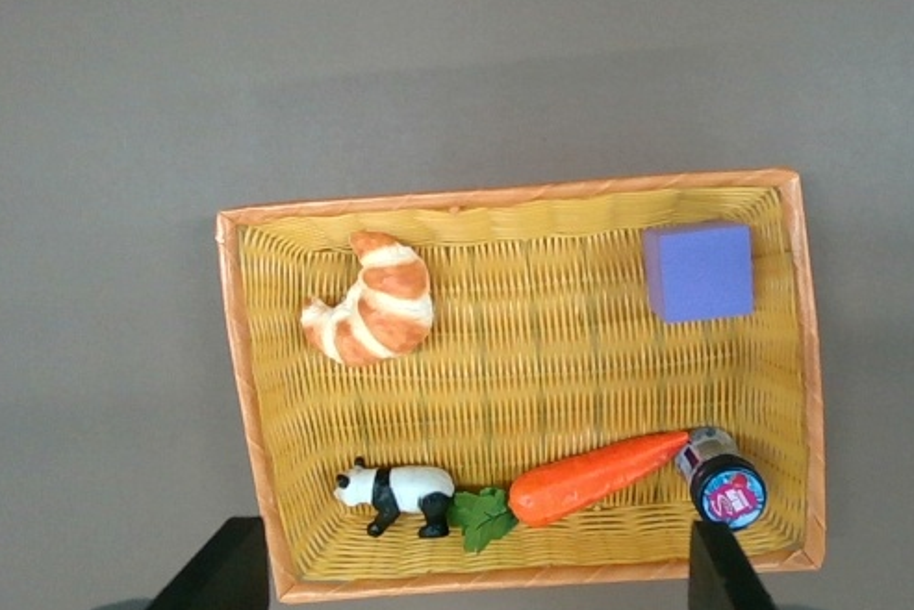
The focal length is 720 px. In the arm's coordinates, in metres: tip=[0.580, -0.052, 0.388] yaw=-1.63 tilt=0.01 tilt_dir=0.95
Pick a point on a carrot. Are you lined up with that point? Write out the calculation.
Carrot: pixel (560, 488)
Where the gripper would land: (514, 331)
Error right in the picture ≈ 0.032 m
Error up in the picture ≈ -0.114 m
Picture right, in the arm's axes = (cos(yaw), sin(yaw)) = (cos(-1.63), sin(-1.63)) = (-0.059, -0.998)
Picture up, in the arm's axes = (-sin(yaw), cos(yaw)) = (0.998, -0.059)
Move = error right × picture right + error up × picture up = 0.032 × (-0.059, -0.998) + (-0.114) × (0.998, -0.059) = (-0.116, -0.025) m
Goal = tip + move = (0.580, -0.052) + (-0.116, -0.025) = (0.464, -0.077) m
Distance to move = √((-0.116)² + (-0.025)²) = 0.119 m
Lined up (within 0.02 m)? 0.119 ≥ 0.02, so no
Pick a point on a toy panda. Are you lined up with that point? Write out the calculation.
Toy panda: pixel (403, 488)
Where the gripper would land: (514, 331)
Error right in the picture ≈ -0.086 m
Error up in the picture ≈ -0.112 m
Picture right, in the arm's axes = (cos(yaw), sin(yaw)) = (cos(-1.63), sin(-1.63)) = (-0.059, -0.998)
Picture up, in the arm's axes = (-sin(yaw), cos(yaw)) = (0.998, -0.059)
Move = error right × picture right + error up × picture up = -0.086 × (-0.059, -0.998) + (-0.112) × (0.998, -0.059) = (-0.107, 0.092) m
Goal = tip + move = (0.580, -0.052) + (-0.107, 0.092) = (0.473, 0.040) m
Distance to move = √((-0.107)² + 0.092²) = 0.141 m
Lined up (within 0.02 m)? 0.141 ≥ 0.02, so no
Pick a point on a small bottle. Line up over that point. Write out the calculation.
Small bottle: pixel (729, 492)
Where the gripper would land: (514, 331)
Error right in the picture ≈ 0.141 m
Error up in the picture ≈ -0.100 m
Picture right, in the arm's axes = (cos(yaw), sin(yaw)) = (cos(-1.63), sin(-1.63)) = (-0.059, -0.998)
Picture up, in the arm's axes = (-sin(yaw), cos(yaw)) = (0.998, -0.059)
Move = error right × picture right + error up × picture up = 0.141 × (-0.059, -0.998) + (-0.100) × (0.998, -0.059) = (-0.108, -0.135) m
Goal = tip + move = (0.580, -0.052) + (-0.108, -0.135) = (0.472, -0.187) m
Distance to move = √((-0.108)² + (-0.135)²) = 0.173 m
Lined up before the move (within 0.02 m)? 0.173 ≥ 0.02, so no
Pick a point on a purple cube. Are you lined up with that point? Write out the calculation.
Purple cube: pixel (696, 264)
Where the gripper would land: (514, 331)
Error right in the picture ≈ 0.123 m
Error up in the picture ≈ 0.051 m
Picture right, in the arm's axes = (cos(yaw), sin(yaw)) = (cos(-1.63), sin(-1.63)) = (-0.059, -0.998)
Picture up, in the arm's axes = (-sin(yaw), cos(yaw)) = (0.998, -0.059)
Move = error right × picture right + error up × picture up = 0.123 × (-0.059, -0.998) + 0.051 × (0.998, -0.059) = (0.044, -0.126) m
Goal = tip + move = (0.580, -0.052) + (0.044, -0.126) = (0.624, -0.178) m
Distance to move = √(0.044² + (-0.126)²) = 0.133 m
Lined up (within 0.02 m)? 0.133 ≥ 0.02, so no
